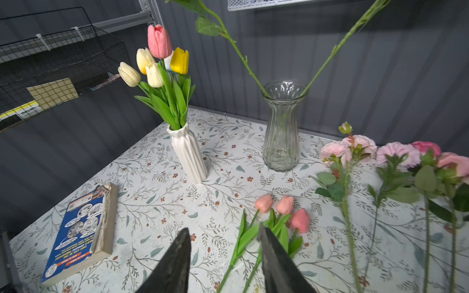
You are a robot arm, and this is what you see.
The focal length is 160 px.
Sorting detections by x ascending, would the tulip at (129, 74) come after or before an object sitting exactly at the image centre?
before
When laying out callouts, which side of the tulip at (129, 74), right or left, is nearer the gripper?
right
